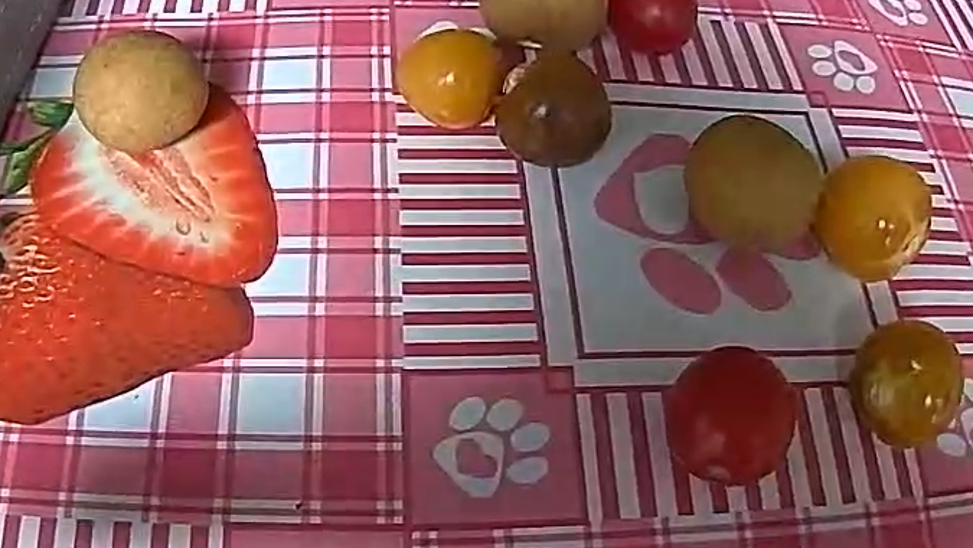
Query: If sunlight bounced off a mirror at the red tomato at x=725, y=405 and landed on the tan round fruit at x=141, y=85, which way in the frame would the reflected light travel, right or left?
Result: left
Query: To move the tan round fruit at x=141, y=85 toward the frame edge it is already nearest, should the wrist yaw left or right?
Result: right
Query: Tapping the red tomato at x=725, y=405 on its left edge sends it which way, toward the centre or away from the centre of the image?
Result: away from the centre
